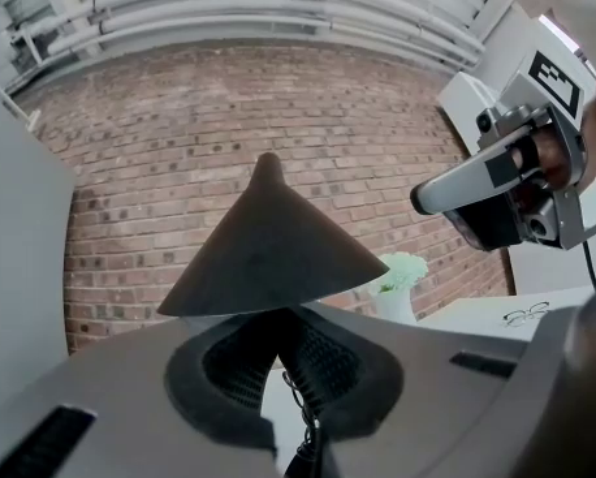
Which of point (x=151, y=197) and point (x=397, y=143) is the camera farther from?
Answer: Point (x=397, y=143)
Given point (x=322, y=67) and point (x=155, y=146), return the one closer to the camera.
Answer: Point (x=155, y=146)
Does point (x=260, y=44) or point (x=137, y=81) sit farther from the camera?
Answer: Point (x=260, y=44)
Please verify whether the lens is less than 1500 mm from point (x=182, y=227).
Answer: Yes
